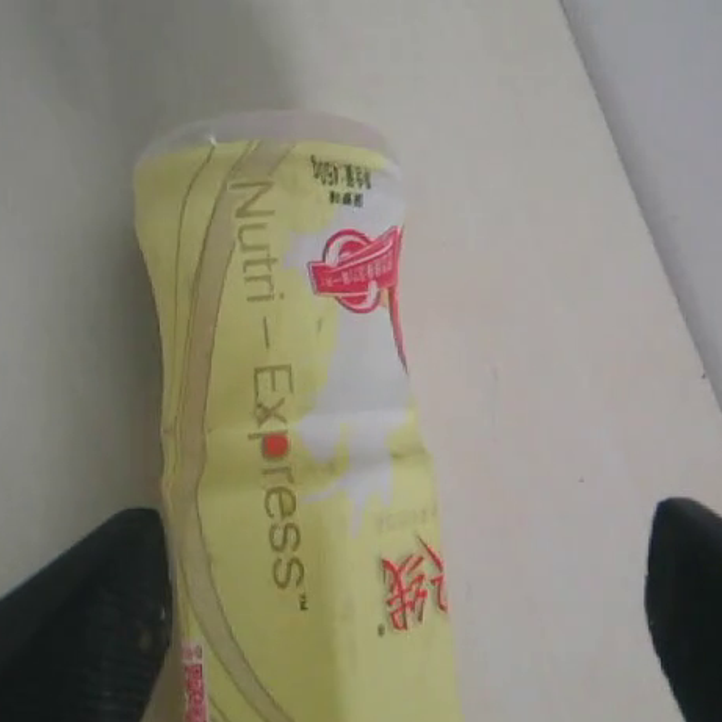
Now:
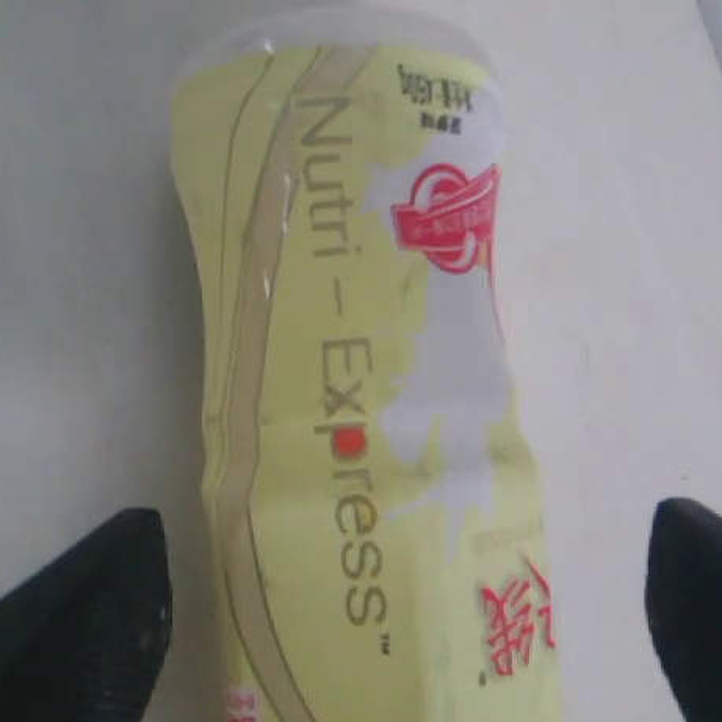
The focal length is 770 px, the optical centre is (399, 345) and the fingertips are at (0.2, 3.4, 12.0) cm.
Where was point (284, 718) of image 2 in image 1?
[225, 663]
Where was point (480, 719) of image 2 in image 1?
[378, 661]
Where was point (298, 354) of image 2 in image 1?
[235, 378]
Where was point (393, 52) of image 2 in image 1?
[307, 146]
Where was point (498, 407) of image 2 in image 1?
[397, 418]
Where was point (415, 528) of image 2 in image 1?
[327, 512]
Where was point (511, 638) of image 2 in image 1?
[406, 600]
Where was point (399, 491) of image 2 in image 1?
[314, 483]
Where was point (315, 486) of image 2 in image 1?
[248, 480]
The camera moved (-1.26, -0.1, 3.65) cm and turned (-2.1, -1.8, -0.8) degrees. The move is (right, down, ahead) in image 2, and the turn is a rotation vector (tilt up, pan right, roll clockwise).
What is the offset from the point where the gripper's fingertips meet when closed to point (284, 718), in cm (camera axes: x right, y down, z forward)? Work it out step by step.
Match in image 1: (225, 663)
Lens distortion: small
With the camera's turn undone = (225, 663) rotated by (2.1, 1.8, 0.8) degrees = (248, 626)
Shift in y = 626 - 718 = -92 px
Pixels from centre = 626 - 345 = 281 px
Depth = (focal length * move down - pixels from centre * move ahead) / shift = (770 * (-0.1) - 281 * 3.65) / (-92) = (-77 - 1025.65) / (-92) = -1102.65 / (-92) = 12.0 cm
Right of the camera = (x - centre x) * depth / focal length = (284 - 399) * 12.0 / 770 = -1.8 cm
Down from the camera = (y - centre y) * depth / focal length = (718 - 345) * 12.0 / 770 = 5.8 cm
From the fingertips = (right, down, depth) - fingertips = (-1.8, 5.8, 12.0) - (0.2, 3.4, 12.0) = (-2.0, 2.4, 0.0) cm
Would closing now pinch that exact spot? no
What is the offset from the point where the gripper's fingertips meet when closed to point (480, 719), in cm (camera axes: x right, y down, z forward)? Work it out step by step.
Match in image 1: (378, 661)
Lens distortion: small
With the camera's turn undone = (378, 661) rotated by (2.1, 1.8, 0.8) degrees = (398, 628)
Shift in y = 628 - 719 = -91 px
Pixels from centre = 628 - 345 = 283 px
Depth = (focal length * move down - pixels from centre * move ahead) / shift = (770 * (-0.1) - 283 * 3.65) / (-91) = (-77 - 1032.95) / (-91) = -1109.95 / (-91) = 12.2 cm
Right of the camera = (x - centre x) * depth / focal length = (480 - 399) * 12.2 / 770 = 1.3 cm
Down from the camera = (y - centre y) * depth / focal length = (719 - 345) * 12.2 / 770 = 5.9 cm
From the fingertips = (right, down, depth) - fingertips = (1.3, 5.9, 12.2) - (0.2, 3.4, 12.0) = (1.1, 2.5, 0.2) cm
Would closing now pinch that exact spot? no
